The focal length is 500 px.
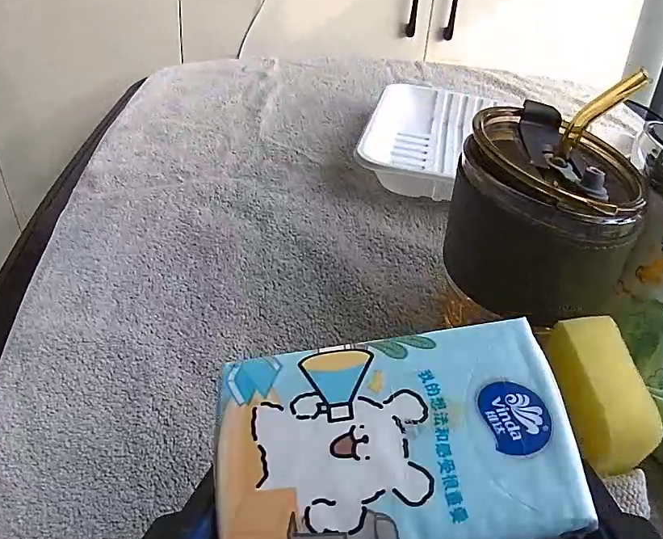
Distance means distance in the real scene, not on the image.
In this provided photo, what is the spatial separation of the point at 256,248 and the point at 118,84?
0.587 metres

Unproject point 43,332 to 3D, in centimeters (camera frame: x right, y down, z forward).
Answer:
(-17.1, 3.1, 25.6)

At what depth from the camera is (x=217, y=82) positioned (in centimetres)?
57.6

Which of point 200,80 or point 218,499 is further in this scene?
point 200,80

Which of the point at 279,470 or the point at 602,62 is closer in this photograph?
the point at 279,470

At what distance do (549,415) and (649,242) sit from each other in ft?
0.565

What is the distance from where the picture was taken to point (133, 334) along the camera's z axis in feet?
0.841

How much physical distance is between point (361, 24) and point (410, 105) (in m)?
0.322

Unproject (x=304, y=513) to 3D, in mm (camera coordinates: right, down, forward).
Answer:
(-6, 44, 83)

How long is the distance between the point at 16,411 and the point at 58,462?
1.76 inches

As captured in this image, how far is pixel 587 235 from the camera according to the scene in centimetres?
17.6

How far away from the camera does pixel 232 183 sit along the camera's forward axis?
371 mm

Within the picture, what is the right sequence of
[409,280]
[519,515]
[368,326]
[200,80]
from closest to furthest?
[519,515], [368,326], [409,280], [200,80]

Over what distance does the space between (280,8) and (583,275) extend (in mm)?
664

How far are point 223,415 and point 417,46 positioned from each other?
76.4 cm

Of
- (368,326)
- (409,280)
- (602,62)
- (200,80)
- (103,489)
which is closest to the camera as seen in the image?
(103,489)

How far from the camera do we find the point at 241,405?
0.100 meters

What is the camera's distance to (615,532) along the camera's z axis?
7.0cm

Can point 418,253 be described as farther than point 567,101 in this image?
No

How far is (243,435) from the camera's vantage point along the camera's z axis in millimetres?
95

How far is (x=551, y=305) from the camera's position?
200 millimetres

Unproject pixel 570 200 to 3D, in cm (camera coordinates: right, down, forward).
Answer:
(8.9, -2.8, 17.2)

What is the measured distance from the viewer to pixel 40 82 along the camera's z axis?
694 millimetres
